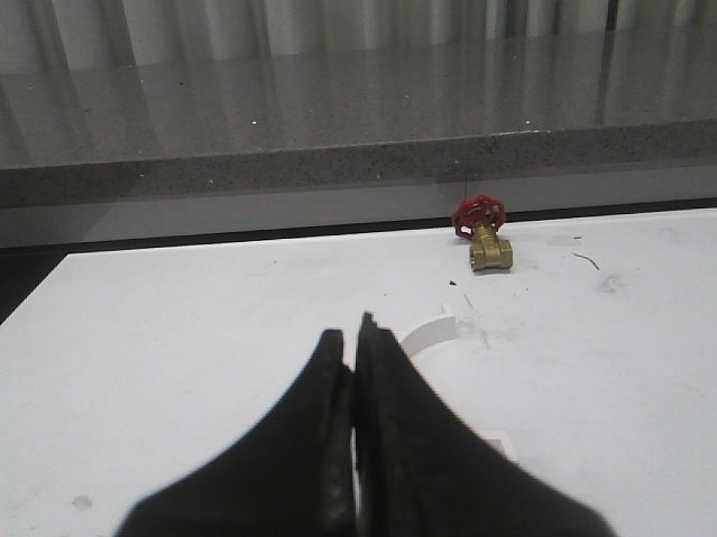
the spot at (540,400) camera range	35.0 centimeters
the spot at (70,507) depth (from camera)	30.7 centimeters
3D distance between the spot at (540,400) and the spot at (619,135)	30.8 centimeters
